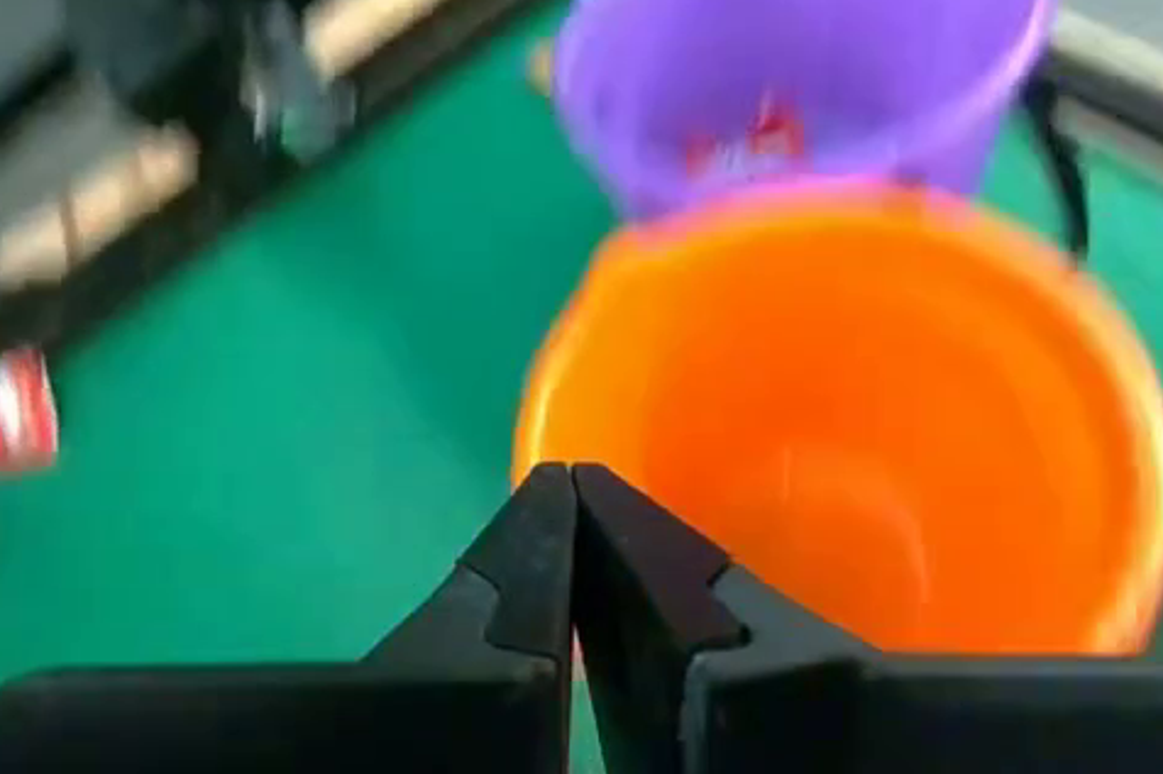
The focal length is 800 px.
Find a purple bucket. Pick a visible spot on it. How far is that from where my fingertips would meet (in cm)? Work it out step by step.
Where the fingertips would meet: pixel (582, 500), depth ≈ 10.9 cm
Purple bucket: pixel (809, 30), depth ≈ 37.9 cm
Forward = object depth − fingertip depth = 37.9 − 10.9 = 27.0 cm
Right of the fingertips ≈ 13.5 cm
Down from the fingertips ≈ -17.9 cm
Total distance = √(forward² + right² + down²) = √(27.0² + 13.5² + (-17.9)²) = 35.1 cm
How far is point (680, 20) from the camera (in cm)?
37.6
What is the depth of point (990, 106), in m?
0.254
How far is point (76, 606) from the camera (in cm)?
45.1
